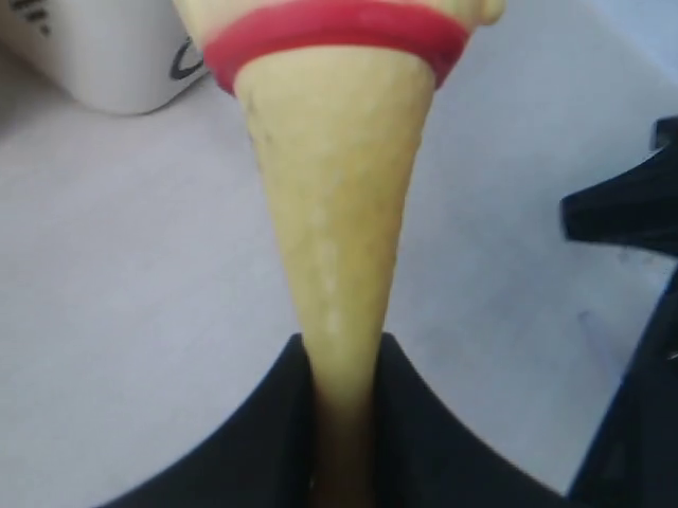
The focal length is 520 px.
The camera is separated from the surface at (114, 182) by 37.6 cm.
The surface at (32, 96) sits 38.4 cm from the camera.
A straight line from the surface at (348, 177) to the surface at (114, 182) would be 33.0 cm long.
The surface at (194, 361) and the surface at (32, 96) sit about 22.9 cm from each other.
The range from the camera to the surface at (584, 93) is 63.6 cm.
